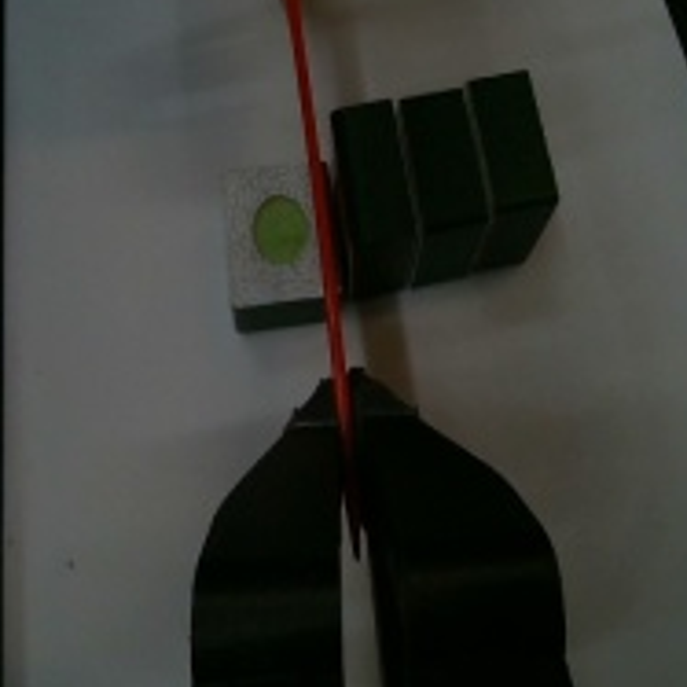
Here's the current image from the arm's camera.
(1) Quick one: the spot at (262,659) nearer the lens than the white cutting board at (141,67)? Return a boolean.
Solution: true
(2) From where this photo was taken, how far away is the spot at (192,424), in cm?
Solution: 20.1 cm
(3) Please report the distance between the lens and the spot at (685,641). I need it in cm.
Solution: 18.9 cm
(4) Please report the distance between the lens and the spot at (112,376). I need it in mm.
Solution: 206 mm
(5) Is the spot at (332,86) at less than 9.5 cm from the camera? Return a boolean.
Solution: false
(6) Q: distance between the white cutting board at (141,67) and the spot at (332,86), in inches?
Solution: 3.2 in
